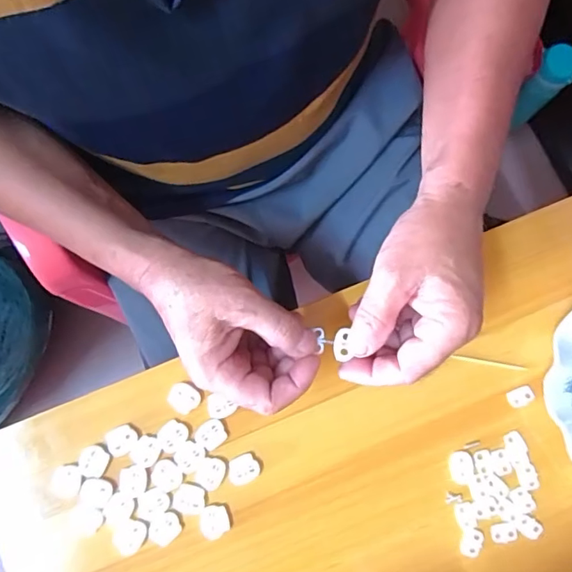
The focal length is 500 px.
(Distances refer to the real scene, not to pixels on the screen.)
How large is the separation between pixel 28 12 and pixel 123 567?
1.172 feet

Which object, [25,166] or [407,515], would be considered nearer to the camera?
[25,166]

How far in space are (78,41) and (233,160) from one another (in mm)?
162

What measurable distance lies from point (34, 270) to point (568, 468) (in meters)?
0.47

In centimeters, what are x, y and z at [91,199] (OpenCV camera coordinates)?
(-13.6, -6.0, 34.8)

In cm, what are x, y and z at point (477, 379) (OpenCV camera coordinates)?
(15.5, 7.6, 40.2)

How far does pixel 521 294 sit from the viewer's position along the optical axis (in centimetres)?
40.6

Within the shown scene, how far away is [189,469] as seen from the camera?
37.4cm

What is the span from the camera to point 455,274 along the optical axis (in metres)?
0.29

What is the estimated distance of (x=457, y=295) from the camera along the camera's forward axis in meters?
0.29

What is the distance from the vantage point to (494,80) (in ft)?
1.03

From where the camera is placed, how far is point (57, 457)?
372mm

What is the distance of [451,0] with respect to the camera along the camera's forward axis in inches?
13.90

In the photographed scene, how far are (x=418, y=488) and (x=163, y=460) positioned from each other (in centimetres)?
19.5

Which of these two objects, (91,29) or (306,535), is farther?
(306,535)

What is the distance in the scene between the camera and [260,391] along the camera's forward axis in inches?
12.47

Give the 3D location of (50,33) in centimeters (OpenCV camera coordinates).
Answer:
(-11.8, -12.6, 24.9)

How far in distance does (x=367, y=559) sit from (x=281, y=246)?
0.956 ft

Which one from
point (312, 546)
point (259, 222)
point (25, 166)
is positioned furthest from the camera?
point (259, 222)

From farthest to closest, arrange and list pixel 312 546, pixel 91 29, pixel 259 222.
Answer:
pixel 259 222, pixel 312 546, pixel 91 29

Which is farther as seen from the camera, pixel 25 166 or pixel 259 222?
pixel 259 222

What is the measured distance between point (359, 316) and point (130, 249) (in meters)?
0.16

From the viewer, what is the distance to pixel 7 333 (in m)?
0.60
